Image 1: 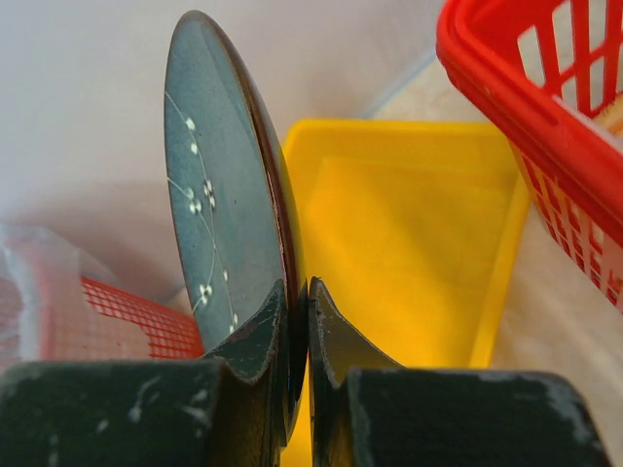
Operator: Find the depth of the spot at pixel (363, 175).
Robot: 17.0 inches
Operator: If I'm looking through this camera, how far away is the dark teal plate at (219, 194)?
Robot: 8.4 inches
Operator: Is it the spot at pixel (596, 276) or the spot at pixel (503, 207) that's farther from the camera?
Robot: the spot at pixel (503, 207)
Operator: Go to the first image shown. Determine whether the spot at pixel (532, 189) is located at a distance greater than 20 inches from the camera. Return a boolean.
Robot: false
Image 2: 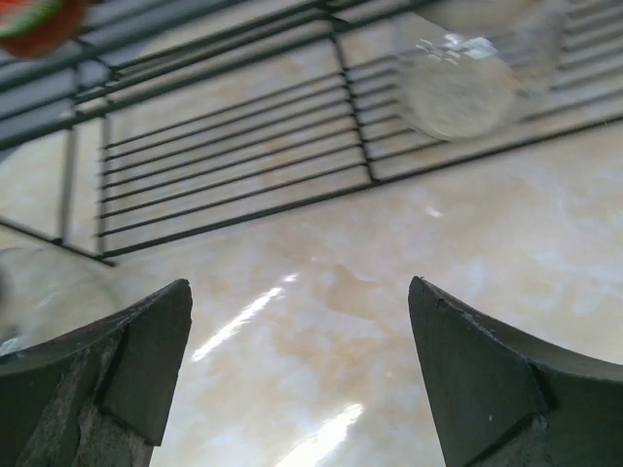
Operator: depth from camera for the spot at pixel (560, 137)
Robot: 9.7 inches
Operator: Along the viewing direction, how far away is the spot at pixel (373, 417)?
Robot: 8.7 inches
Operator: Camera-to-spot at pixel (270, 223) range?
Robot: 11.0 inches
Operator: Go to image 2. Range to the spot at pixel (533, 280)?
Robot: 8.8 inches
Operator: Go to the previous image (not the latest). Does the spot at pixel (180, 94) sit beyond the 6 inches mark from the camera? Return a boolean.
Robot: true
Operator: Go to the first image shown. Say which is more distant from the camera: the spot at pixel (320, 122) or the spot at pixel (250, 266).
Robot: the spot at pixel (320, 122)
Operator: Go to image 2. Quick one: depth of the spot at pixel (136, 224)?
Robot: 12.0 inches
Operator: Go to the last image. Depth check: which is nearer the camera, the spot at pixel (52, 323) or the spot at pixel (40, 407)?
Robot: the spot at pixel (40, 407)
